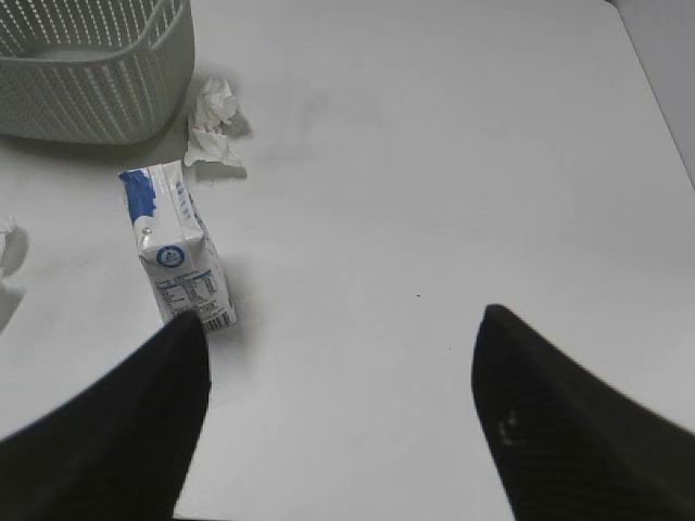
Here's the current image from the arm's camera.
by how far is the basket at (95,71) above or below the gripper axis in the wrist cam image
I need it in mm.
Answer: Up 28 mm.
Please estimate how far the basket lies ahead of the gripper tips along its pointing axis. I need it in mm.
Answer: Approximately 281 mm.
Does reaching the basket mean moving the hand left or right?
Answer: Left.
